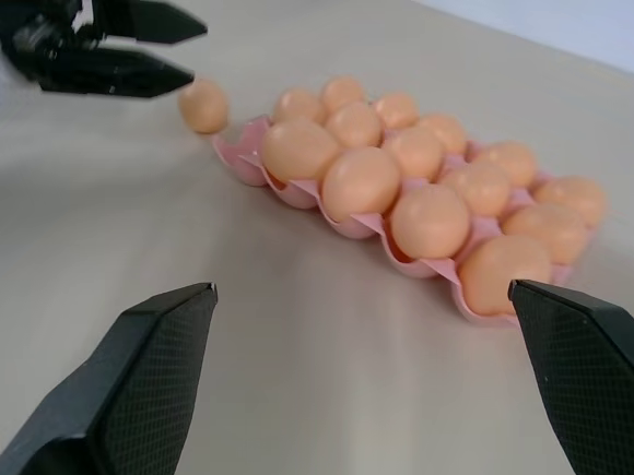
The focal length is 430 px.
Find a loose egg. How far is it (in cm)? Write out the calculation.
Pixel: (202, 106)
Endpoints: (185, 122), (224, 94)
Size in pixels = √((224 - 185)² + (122 - 94)²) = 48 px
Real size ≈ 3.5 cm
Depth = focal length · real size / size in pixels = 430 · 3.5 / 48 = 31.4 cm
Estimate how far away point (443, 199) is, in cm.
22.3
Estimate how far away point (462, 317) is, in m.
0.240
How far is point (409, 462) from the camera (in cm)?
17.8
